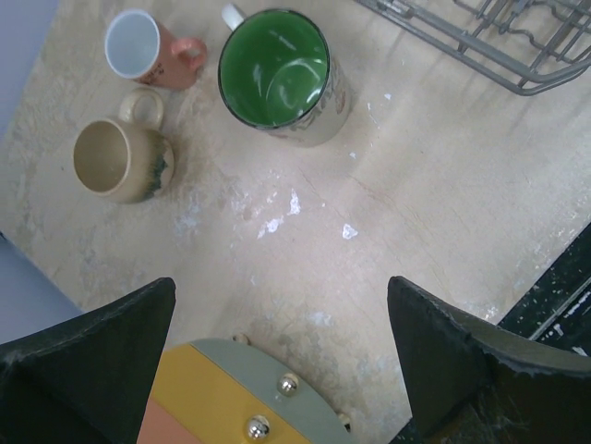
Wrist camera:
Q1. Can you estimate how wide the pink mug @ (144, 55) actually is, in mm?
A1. 62 millimetres

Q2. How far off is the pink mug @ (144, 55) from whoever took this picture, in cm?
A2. 39.3 centimetres

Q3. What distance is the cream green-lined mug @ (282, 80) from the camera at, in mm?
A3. 402 millimetres

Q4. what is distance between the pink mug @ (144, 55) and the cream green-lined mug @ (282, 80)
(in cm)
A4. 15.4 centimetres

